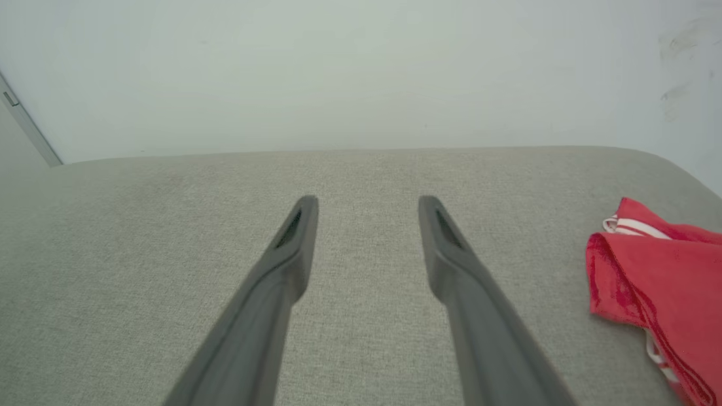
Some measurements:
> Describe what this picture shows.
Two grey gripper fingers reach over a plain grey surface with a pale wall behind it and a crumpled piece of red fabric with white trim on the right.
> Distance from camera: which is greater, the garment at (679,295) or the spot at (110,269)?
the spot at (110,269)
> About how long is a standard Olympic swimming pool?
An Olympic swimming pool is 50 metres long.
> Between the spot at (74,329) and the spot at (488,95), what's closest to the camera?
the spot at (74,329)
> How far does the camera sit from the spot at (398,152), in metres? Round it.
0.49 m
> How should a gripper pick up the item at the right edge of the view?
Pinch a raised fold of the cloth between the fingers and lift slowly, since it is soft and will sag.
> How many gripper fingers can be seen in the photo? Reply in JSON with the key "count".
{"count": 2}
